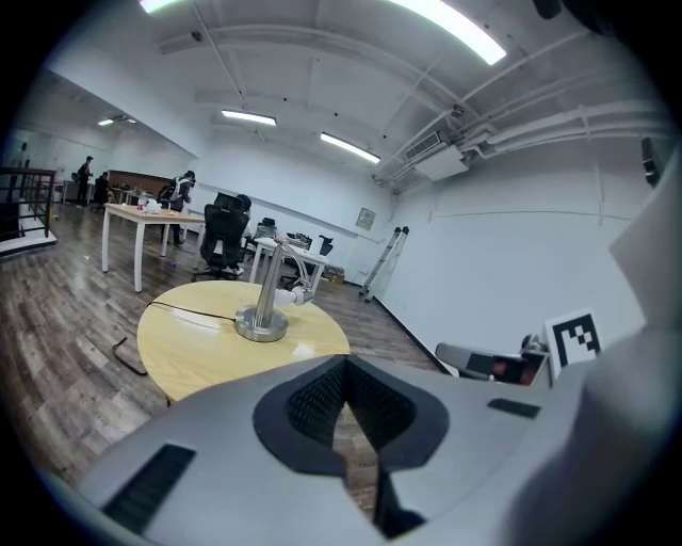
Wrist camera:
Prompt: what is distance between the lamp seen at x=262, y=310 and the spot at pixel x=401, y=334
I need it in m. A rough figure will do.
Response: They're about 2.6 metres apart.

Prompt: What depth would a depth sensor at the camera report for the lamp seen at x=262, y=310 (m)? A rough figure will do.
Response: It's about 0.4 metres away.

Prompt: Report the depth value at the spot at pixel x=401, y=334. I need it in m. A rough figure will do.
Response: Depth: 2.5 metres.

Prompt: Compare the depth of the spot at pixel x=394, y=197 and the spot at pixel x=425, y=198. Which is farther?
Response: The spot at pixel x=394, y=197, I'd say.

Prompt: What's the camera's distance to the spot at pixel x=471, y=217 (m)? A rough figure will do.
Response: Looks like 2.0 metres.

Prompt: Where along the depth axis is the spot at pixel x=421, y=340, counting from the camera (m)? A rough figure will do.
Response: Its depth is about 2.2 metres.

